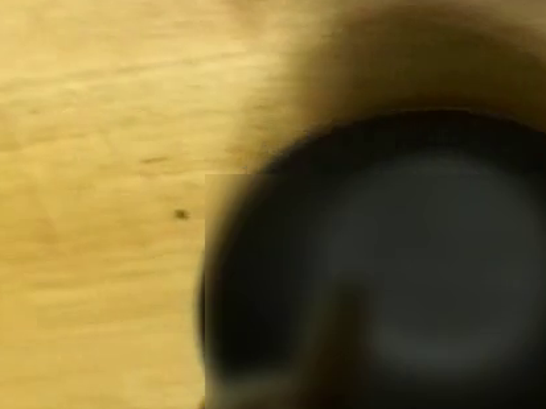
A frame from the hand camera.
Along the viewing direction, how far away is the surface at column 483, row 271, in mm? 356 mm.
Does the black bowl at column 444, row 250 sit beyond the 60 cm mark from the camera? No.
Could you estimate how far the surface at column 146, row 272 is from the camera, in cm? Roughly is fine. 40 cm.
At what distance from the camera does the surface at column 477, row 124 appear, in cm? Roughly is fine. 31 cm.
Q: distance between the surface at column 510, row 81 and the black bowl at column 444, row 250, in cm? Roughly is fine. 7 cm.
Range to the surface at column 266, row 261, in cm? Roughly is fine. 35 cm.
